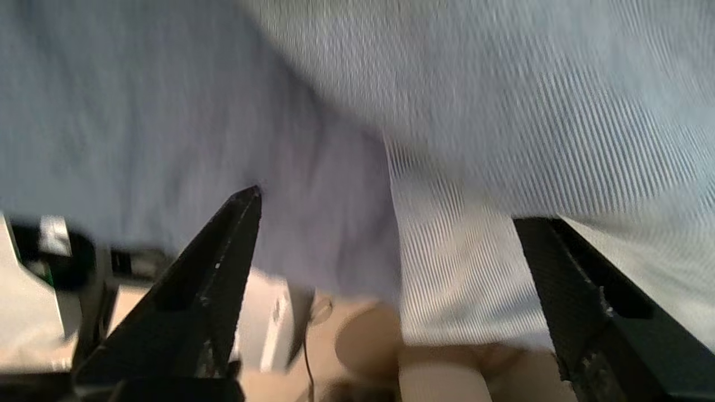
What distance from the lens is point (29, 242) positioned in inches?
21.82

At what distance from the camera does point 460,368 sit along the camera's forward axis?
41.53 inches

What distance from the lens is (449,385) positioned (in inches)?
39.04

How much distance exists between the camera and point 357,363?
110.6cm

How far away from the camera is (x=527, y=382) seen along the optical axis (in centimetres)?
112.7

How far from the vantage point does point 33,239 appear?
1.817 ft

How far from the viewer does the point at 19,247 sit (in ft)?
1.820
